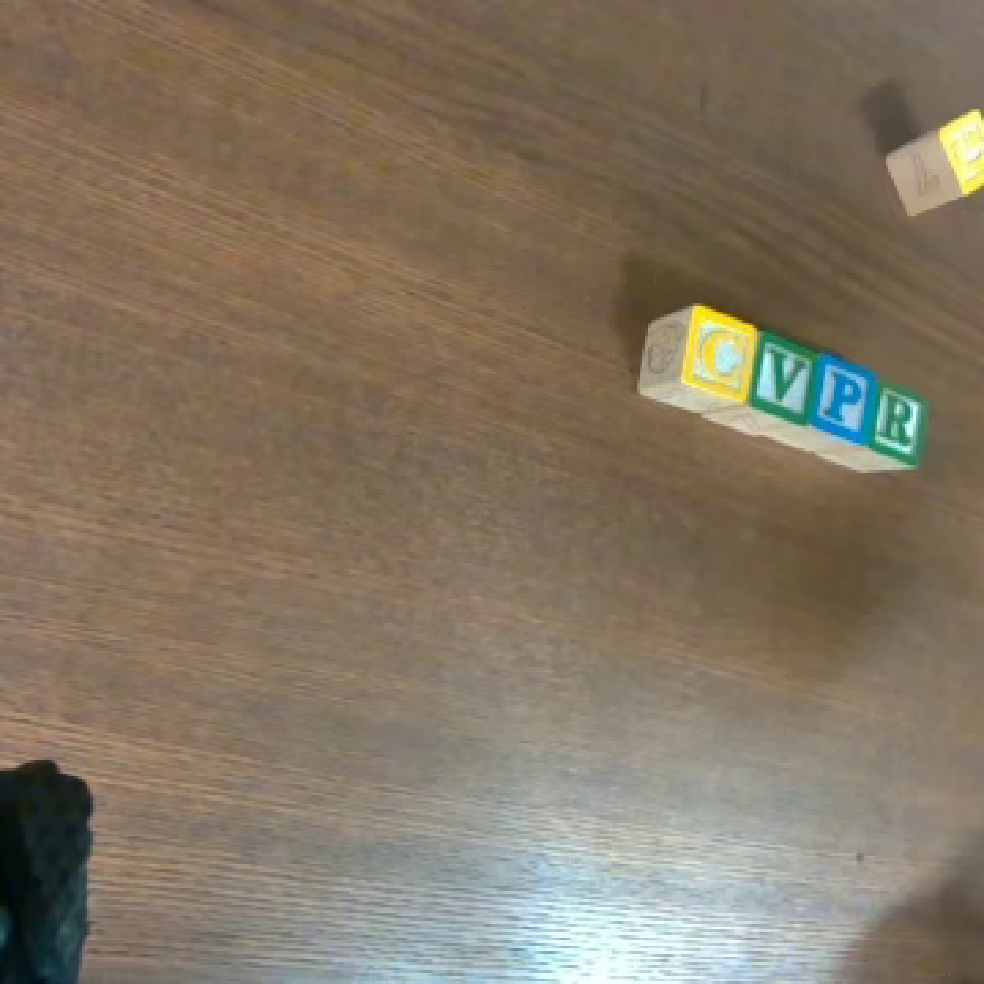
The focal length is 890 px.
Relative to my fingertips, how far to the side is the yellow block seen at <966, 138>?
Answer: 0.193 m right
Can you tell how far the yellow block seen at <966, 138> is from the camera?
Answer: 0.387 m
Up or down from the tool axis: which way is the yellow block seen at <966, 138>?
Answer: up
